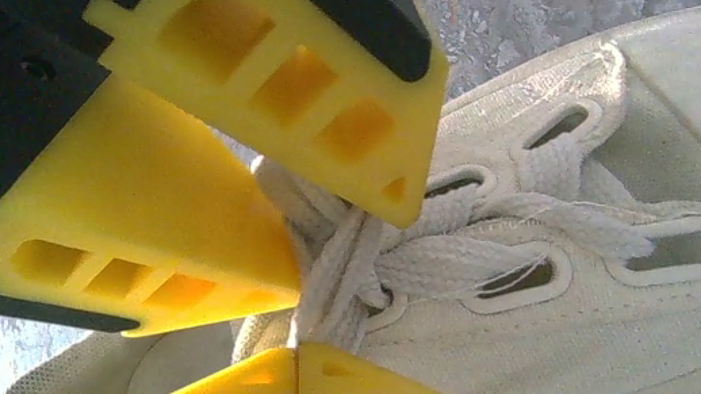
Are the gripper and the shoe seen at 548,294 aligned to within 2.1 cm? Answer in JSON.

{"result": false}

